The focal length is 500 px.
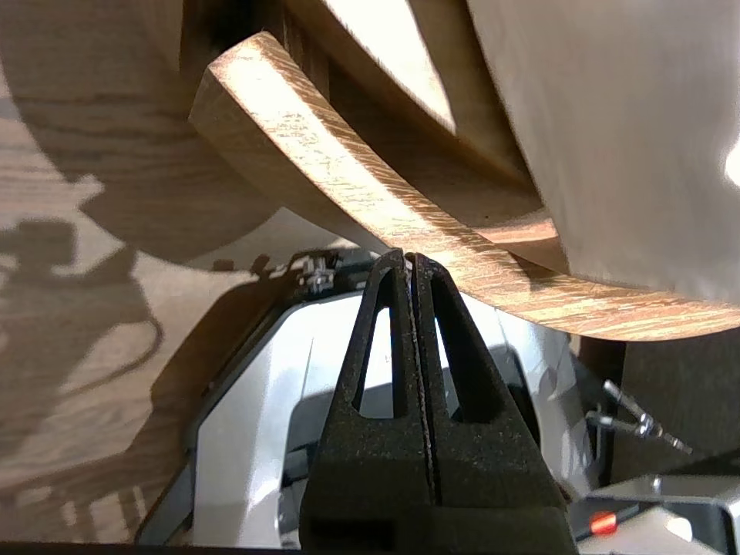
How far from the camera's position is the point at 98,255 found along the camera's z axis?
27.90 inches

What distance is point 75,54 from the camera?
0.676 meters

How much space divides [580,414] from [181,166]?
658 mm

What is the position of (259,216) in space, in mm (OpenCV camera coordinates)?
(-173, -95, 780)

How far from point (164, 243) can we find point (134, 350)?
16.5cm

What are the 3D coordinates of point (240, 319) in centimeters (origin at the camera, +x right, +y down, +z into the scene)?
(-20.4, 6.5, 78.4)

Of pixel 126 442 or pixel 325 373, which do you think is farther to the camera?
pixel 126 442

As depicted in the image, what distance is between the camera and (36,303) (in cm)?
69.0

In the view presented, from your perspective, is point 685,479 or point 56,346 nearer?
point 685,479

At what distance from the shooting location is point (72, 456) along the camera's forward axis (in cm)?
72.8

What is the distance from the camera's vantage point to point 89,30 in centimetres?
67.8

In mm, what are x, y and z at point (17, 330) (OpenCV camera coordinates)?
(-488, 73, 686)

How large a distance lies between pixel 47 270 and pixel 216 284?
22.6 cm

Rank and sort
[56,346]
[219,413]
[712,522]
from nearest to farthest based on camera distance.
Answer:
[712,522]
[219,413]
[56,346]

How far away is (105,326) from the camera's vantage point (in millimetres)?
721

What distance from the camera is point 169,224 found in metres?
0.735

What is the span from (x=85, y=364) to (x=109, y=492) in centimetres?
20.4

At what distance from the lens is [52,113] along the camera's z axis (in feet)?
2.185

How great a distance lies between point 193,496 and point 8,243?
438 mm

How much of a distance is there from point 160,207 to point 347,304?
0.368 metres

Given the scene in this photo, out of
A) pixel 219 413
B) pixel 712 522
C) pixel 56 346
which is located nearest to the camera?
pixel 712 522

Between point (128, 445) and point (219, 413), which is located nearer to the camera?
point (219, 413)

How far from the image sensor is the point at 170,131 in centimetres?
71.5
